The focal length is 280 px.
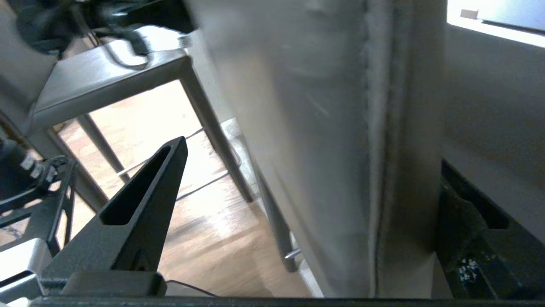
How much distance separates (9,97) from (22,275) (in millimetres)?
452

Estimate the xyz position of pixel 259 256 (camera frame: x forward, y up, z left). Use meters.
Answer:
(0.830, -0.314, 0.053)

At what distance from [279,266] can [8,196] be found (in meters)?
0.629

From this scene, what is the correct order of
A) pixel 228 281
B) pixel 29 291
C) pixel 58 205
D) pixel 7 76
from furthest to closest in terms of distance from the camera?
pixel 228 281 → pixel 7 76 → pixel 58 205 → pixel 29 291

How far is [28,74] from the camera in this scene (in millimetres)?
667

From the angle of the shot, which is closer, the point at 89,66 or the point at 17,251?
the point at 17,251

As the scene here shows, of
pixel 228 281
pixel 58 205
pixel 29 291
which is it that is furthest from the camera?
pixel 228 281

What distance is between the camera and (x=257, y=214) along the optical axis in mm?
940

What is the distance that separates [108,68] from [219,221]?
1.873ft

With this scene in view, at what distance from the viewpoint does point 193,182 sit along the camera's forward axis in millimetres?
1112

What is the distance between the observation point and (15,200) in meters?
0.449

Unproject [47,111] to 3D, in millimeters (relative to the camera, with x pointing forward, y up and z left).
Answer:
(638, 97, 544)

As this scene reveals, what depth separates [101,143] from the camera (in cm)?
104.3

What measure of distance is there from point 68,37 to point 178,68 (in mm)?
300

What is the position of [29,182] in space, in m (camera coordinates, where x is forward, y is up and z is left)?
(0.462, -0.051, 0.425)

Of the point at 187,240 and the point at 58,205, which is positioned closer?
the point at 58,205

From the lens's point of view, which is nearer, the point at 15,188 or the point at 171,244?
the point at 15,188

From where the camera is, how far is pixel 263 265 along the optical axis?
805 millimetres

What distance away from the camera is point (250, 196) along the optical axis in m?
1.003

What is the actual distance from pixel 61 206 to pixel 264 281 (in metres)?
0.534

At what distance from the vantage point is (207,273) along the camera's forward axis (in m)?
0.818

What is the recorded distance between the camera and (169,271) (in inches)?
33.05

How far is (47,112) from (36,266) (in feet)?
1.443
